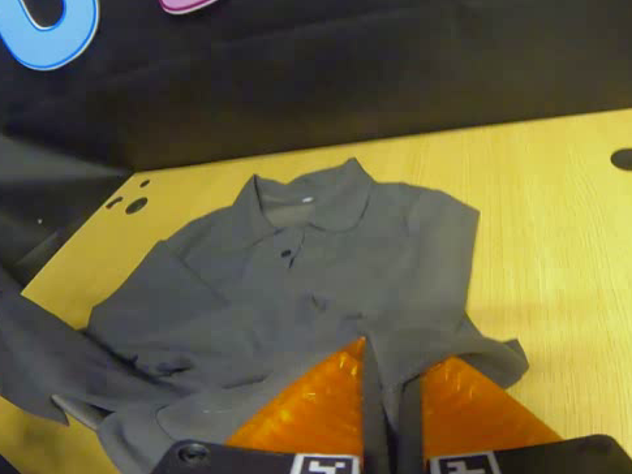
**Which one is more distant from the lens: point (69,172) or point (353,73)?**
point (69,172)

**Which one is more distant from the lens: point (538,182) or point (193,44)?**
point (193,44)

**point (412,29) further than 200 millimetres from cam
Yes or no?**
yes

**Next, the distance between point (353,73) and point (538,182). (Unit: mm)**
292

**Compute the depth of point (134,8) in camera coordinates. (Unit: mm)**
480

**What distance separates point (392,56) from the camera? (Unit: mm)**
481

